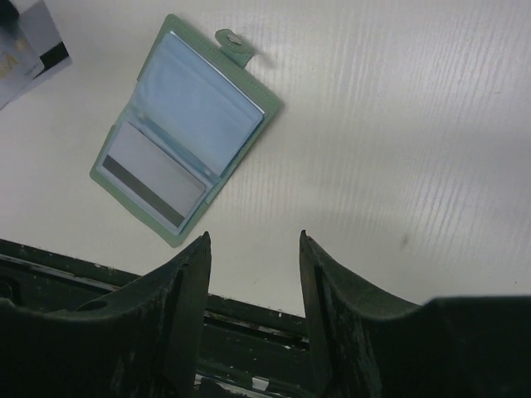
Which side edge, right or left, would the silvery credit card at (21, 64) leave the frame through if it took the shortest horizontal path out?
left
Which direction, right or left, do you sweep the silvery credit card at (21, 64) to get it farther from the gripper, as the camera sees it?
left
